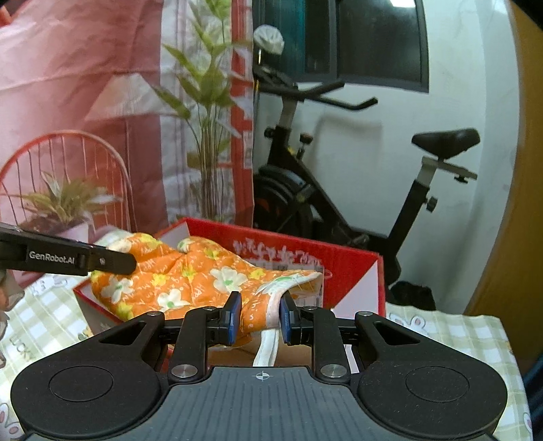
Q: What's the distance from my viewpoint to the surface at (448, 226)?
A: Around 89.0 centimetres.
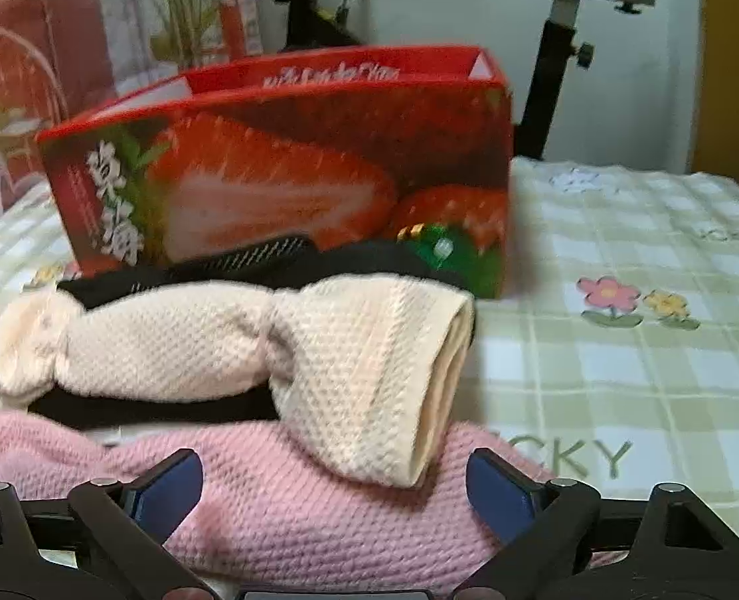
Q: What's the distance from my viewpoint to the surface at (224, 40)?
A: Around 91.2 centimetres.
